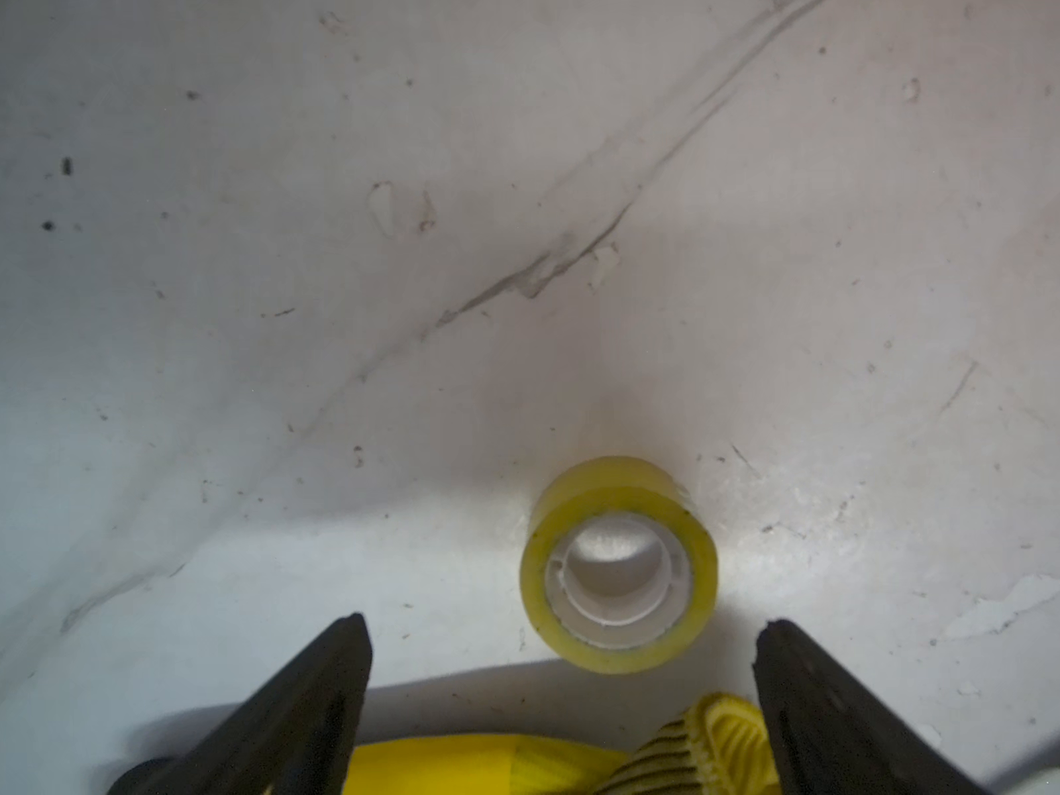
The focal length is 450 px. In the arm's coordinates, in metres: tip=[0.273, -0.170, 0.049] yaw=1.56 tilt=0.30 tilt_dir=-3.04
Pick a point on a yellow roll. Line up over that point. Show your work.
Yellow roll: at (615, 627)
Spot straight below the gripper: (572, 560)
Error right in the image ≈ 0.012 m
Error up in the image ≈ -0.012 m
Image right, in the arm's axes = (cos(yaw), sin(yaw)) = (cos(1.56), sin(1.56)) = (0.011, 1.000)
Image up, in the arm's axes = (-sin(yaw), cos(yaw)) = (-1.000, 0.011)
Move = error right * image right + error up * image up = 0.012 * (0.011, 1.000) + (-0.012) * (-1.000, 0.011) = (0.012, 0.012) m
New position = tip + move = (0.273, -0.170) + (0.012, 0.012) = (0.285, -0.158) m
Length of the move = sqrt(0.012^2 + 0.012^2) = 0.017 m
Lined up to begin with (within 0.02 m)? 0.017 < 0.02, so yes
